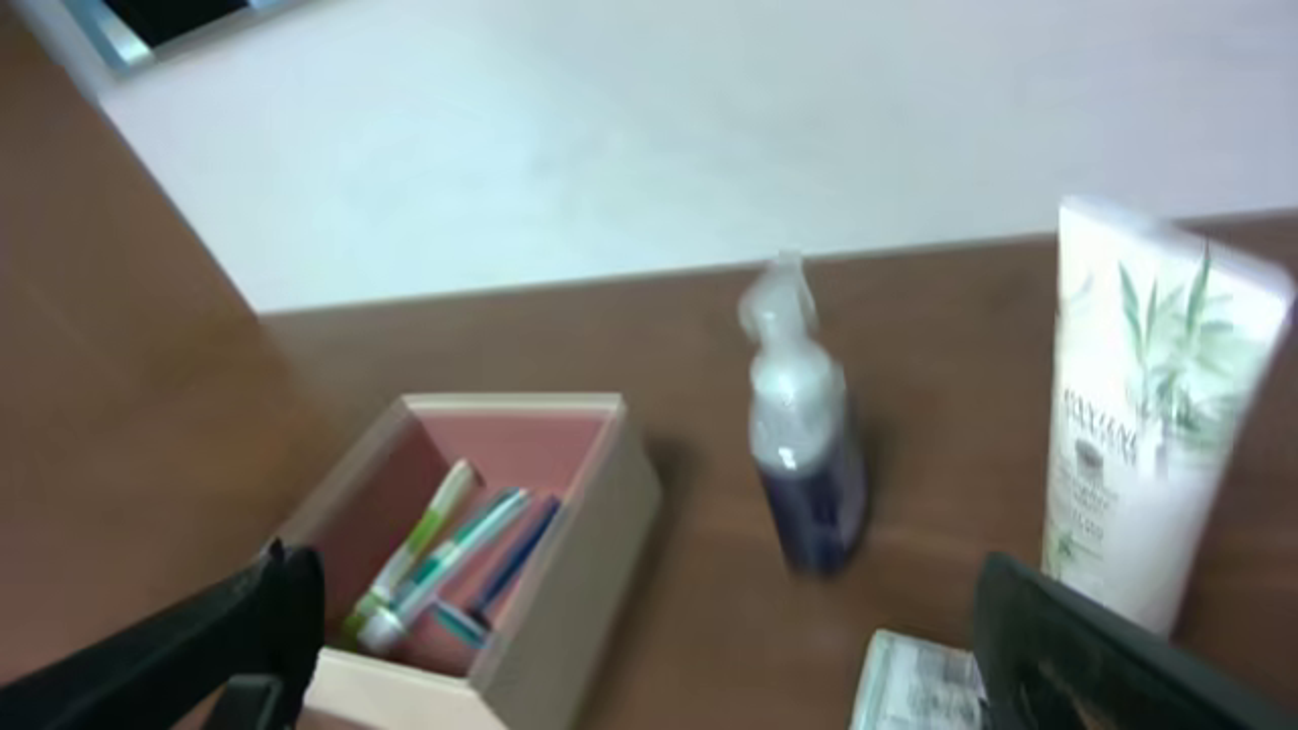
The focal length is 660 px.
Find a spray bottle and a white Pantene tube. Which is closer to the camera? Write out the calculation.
Spray bottle: pixel (800, 426), depth ≈ 32.0 cm
White Pantene tube: pixel (1173, 305), depth ≈ 18.9 cm
Depths: 18.9 < 32.0
Answer: white Pantene tube
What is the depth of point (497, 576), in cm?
43.9
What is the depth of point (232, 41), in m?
0.74
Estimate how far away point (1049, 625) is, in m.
0.08
